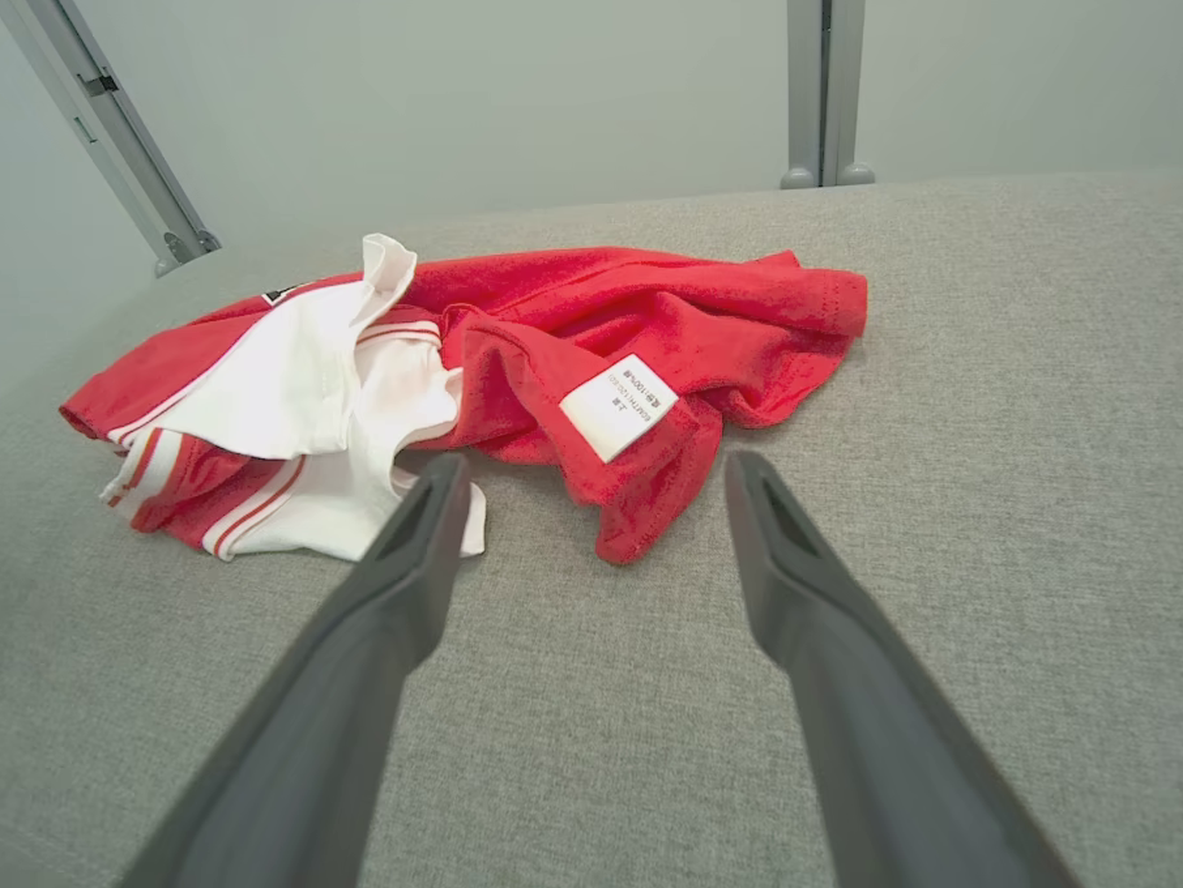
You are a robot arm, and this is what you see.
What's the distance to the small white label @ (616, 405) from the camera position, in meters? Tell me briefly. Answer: The depth of the small white label @ (616, 405) is 0.215 meters.
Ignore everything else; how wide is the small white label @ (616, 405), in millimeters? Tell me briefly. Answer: The width of the small white label @ (616, 405) is 32 millimeters.
